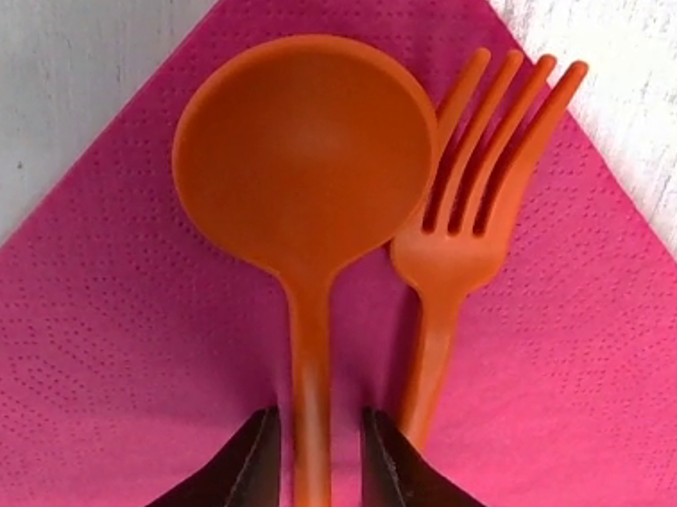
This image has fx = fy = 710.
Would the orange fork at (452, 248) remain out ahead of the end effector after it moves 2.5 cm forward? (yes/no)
no
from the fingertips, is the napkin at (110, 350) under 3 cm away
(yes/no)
no
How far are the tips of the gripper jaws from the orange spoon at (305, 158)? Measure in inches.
about 2.5 in
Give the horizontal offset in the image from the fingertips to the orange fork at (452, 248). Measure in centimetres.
2.4 cm to the right
